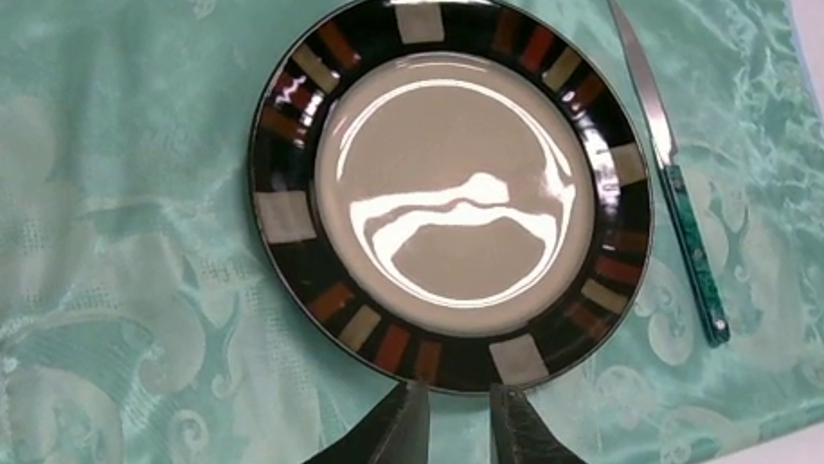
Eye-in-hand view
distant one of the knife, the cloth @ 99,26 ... knife
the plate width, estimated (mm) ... 220
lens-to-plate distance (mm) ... 383
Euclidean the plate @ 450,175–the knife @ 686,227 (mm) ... 154
